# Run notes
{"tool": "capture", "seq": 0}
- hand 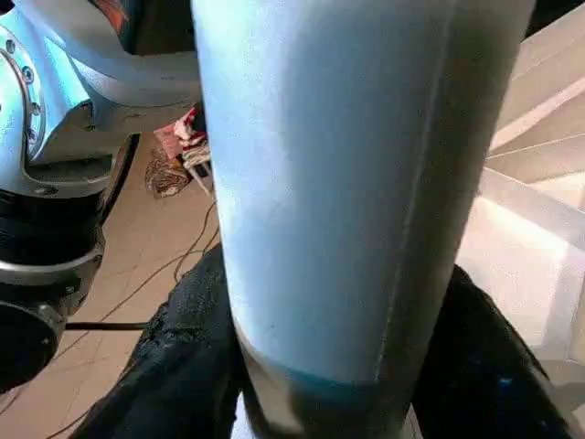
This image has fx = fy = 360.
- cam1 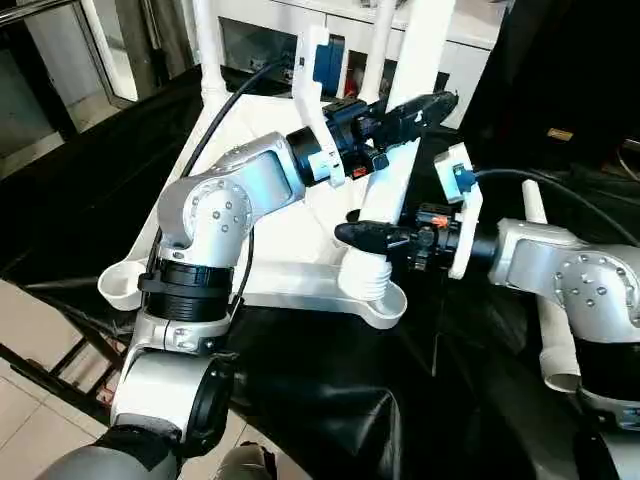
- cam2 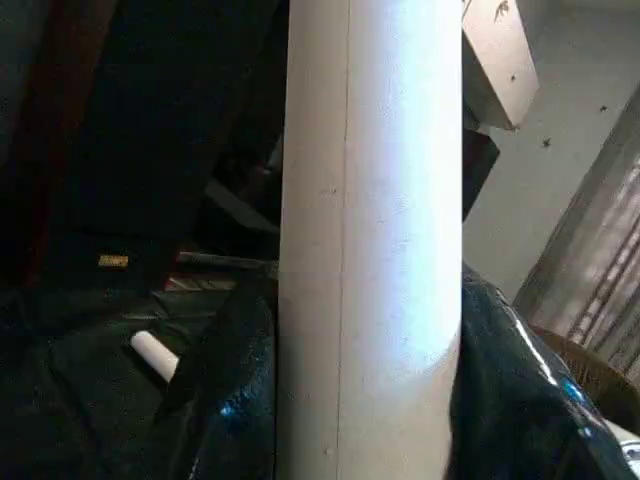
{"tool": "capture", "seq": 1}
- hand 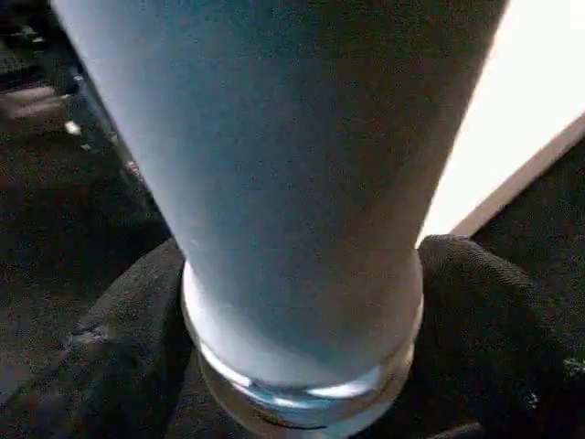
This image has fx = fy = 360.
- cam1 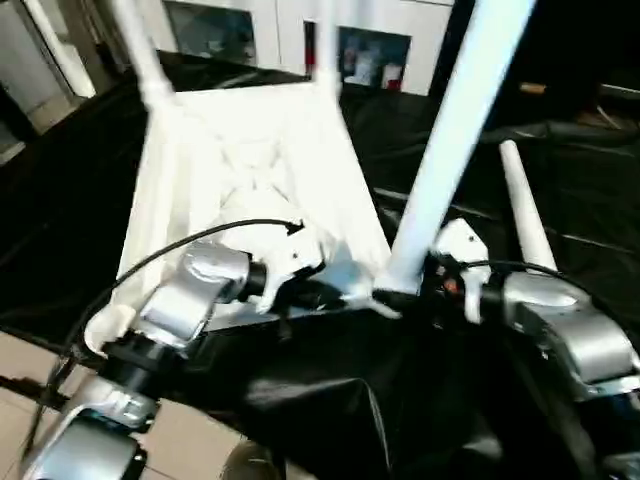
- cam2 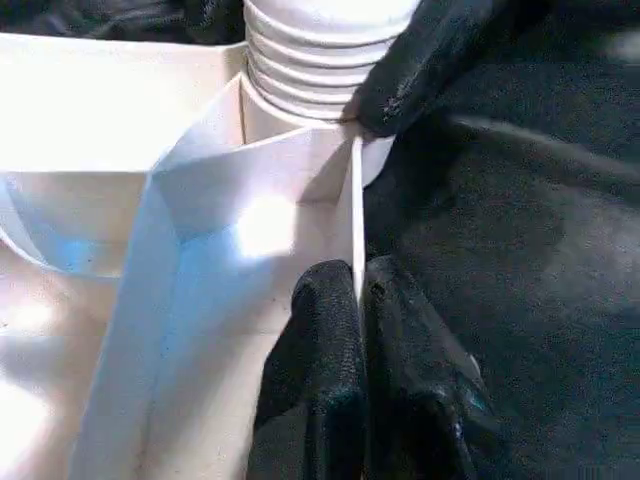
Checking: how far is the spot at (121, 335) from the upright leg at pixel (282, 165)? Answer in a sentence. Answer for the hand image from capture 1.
The direct distance between the spot at (121, 335) and the upright leg at pixel (282, 165) works out to 4.5 centimeters.
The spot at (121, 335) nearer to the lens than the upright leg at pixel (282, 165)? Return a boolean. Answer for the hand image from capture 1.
false
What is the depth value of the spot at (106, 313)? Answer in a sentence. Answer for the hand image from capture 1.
The spot at (106, 313) lies at roughly 6.5 centimeters from the camera.
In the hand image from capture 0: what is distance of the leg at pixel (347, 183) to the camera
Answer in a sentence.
Relative to the camera, the leg at pixel (347, 183) sits at a depth of 4.7 centimeters.
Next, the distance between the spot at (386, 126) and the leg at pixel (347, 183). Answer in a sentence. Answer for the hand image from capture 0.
In the real scene, the spot at (386, 126) and the leg at pixel (347, 183) are separated by 0.8 centimeters, point to point.
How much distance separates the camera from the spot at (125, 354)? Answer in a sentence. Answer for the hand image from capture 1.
The range from the camera to the spot at (125, 354) is 6.1 centimeters.
